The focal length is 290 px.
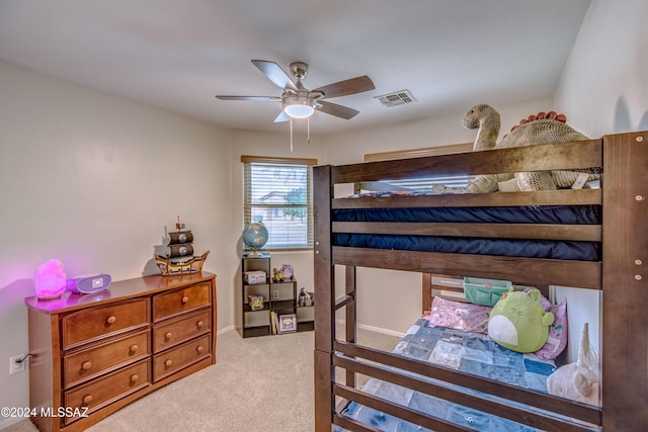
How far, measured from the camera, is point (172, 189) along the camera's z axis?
3102mm

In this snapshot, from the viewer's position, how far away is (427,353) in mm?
2105

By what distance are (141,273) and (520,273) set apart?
122 inches

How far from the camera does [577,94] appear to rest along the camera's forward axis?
1886mm

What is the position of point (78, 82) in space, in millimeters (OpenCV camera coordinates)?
(-2005, -1091, 2375)

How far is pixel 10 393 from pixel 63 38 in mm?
2419

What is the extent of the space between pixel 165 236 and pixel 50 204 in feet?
3.17

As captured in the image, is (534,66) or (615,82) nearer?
(615,82)

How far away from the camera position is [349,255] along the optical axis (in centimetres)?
129

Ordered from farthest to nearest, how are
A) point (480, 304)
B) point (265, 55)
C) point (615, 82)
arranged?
1. point (480, 304)
2. point (265, 55)
3. point (615, 82)

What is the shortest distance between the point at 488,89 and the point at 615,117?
1.38 metres

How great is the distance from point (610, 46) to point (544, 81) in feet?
3.90

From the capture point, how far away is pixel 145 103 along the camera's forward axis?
2834 mm

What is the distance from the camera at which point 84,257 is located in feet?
8.00

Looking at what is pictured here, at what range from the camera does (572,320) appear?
203cm

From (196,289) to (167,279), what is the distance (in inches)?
10.9

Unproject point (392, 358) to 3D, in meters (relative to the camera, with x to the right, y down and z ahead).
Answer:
(0.28, 0.59, 1.21)

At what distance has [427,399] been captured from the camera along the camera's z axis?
1.60m

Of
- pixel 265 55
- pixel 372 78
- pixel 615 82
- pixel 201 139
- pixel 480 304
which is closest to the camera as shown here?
pixel 615 82

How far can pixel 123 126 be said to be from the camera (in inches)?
106

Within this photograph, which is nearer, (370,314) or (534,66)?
(534,66)

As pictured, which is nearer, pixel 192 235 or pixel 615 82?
pixel 615 82

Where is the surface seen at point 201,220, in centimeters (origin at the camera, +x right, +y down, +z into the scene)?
(-142, 5, 338)
